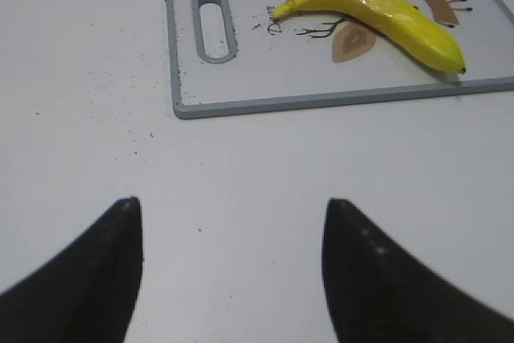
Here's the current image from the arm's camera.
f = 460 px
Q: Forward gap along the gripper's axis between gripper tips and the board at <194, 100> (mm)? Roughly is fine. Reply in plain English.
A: The forward distance from the fingertips along the approach axis to the board at <194, 100> is 296 mm.
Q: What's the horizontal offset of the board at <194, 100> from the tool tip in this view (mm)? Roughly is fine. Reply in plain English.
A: To line the gripper up with the board at <194, 100>, it needs to move 32 mm left.
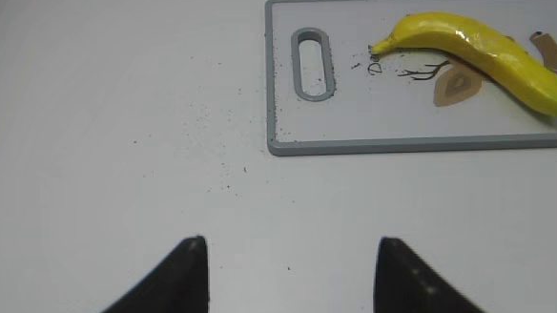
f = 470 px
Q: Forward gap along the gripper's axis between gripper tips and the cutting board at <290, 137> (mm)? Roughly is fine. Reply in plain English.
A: The forward distance from the fingertips along the approach axis to the cutting board at <290, 137> is 297 mm.
